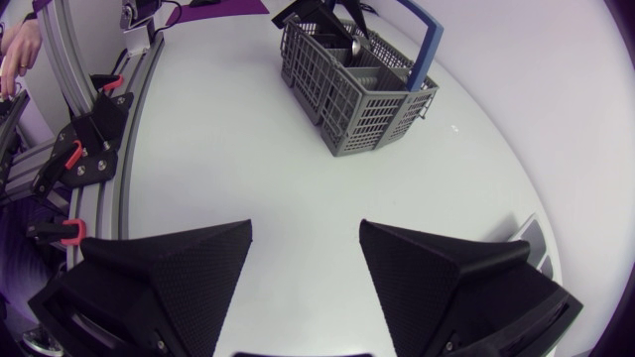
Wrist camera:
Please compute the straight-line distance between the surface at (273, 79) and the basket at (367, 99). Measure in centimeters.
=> About 23cm.
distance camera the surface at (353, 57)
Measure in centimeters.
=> About 29cm.
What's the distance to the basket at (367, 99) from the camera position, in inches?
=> About 9in.
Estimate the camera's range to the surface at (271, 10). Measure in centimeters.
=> About 65cm.
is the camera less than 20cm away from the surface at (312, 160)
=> No.
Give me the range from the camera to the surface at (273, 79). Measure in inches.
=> About 15in.
